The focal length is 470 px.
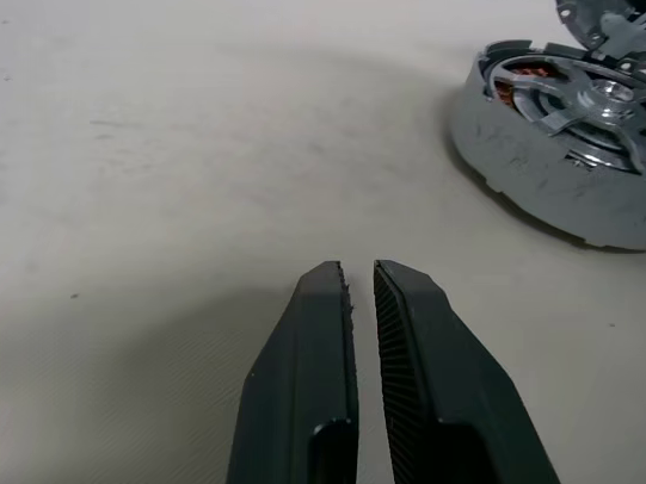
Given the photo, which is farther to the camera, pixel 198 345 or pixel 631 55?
pixel 631 55

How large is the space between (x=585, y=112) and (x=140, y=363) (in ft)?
0.514

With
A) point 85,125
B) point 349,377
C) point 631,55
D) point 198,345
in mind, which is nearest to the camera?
point 349,377

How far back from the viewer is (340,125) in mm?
175

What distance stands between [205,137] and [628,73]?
0.163 metres

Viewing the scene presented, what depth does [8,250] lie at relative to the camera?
4.37 inches

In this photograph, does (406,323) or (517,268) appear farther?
(517,268)

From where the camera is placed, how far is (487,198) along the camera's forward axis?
0.540ft

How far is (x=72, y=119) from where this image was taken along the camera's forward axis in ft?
0.487

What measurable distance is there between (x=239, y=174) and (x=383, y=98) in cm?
8.2

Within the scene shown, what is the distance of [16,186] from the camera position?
0.125 metres

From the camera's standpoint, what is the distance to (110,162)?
0.138 m

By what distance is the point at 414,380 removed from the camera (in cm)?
6.3

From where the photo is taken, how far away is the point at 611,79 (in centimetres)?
17.9

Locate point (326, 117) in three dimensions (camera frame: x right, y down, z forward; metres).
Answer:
(0.001, -0.047, 0.177)

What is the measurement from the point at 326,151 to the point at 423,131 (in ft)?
0.152

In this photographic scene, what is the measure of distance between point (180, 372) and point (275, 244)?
0.043m

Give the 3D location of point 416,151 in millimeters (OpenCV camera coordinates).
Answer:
(35, -33, 175)

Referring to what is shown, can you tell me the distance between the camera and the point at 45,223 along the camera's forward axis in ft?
0.390

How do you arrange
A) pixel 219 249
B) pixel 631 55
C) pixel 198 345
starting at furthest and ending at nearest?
pixel 631 55 → pixel 219 249 → pixel 198 345

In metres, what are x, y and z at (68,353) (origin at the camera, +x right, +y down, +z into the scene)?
(-0.052, 0.023, 0.096)

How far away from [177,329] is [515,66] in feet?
0.526

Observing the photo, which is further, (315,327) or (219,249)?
(219,249)
